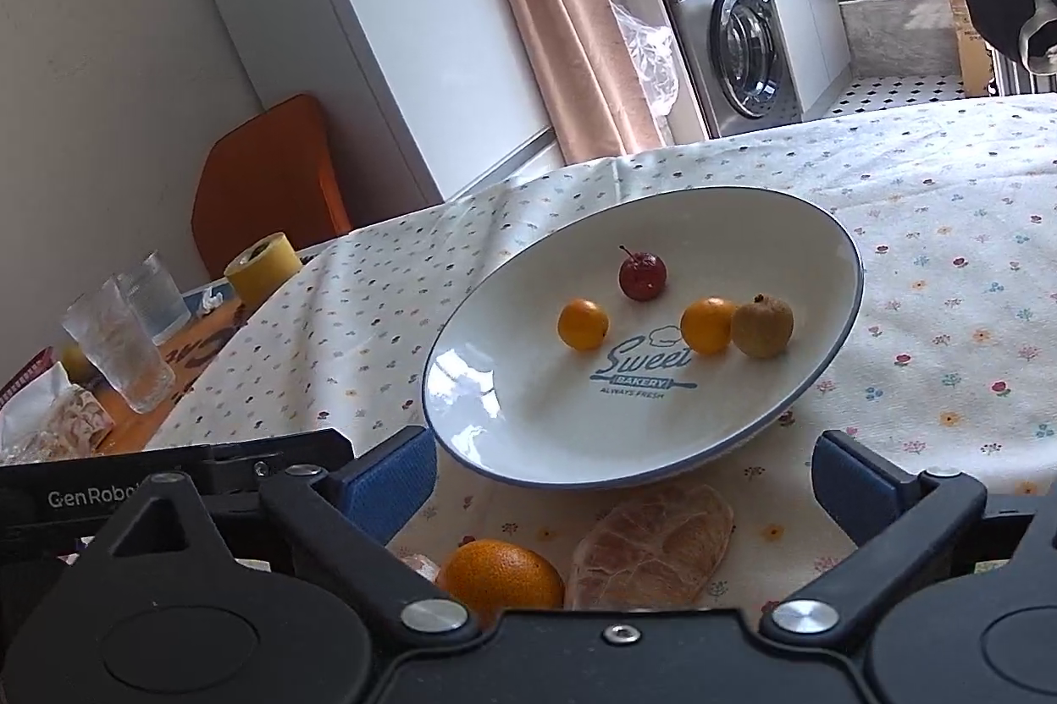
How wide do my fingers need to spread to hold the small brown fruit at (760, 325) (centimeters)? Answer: 2.6 cm
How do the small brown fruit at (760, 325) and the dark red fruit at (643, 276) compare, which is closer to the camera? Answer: the small brown fruit
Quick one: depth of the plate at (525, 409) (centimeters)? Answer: 28.8 cm
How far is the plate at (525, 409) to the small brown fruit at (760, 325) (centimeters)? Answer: 11.5 cm
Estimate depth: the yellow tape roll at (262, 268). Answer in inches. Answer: 21.7 in
